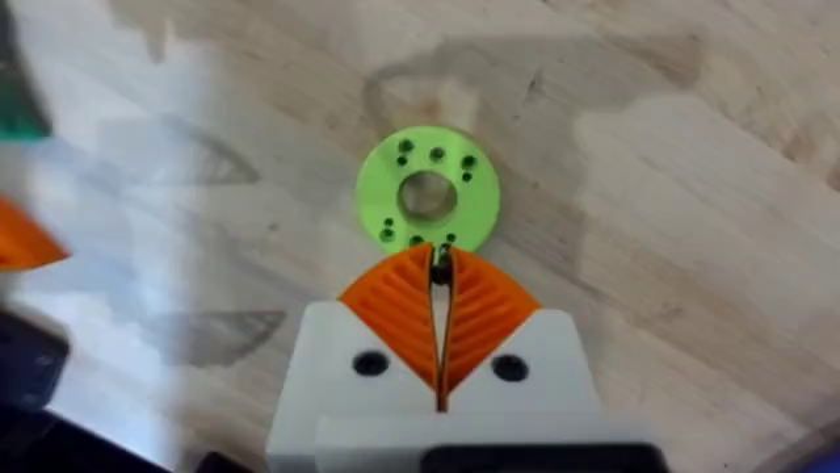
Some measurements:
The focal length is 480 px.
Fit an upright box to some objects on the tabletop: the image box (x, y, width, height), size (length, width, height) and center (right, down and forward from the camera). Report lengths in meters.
1. lime green ring: [356, 126, 144, 128]; [0.088, 0.077, 0.020]; [0.004, -0.031, 0.303] m

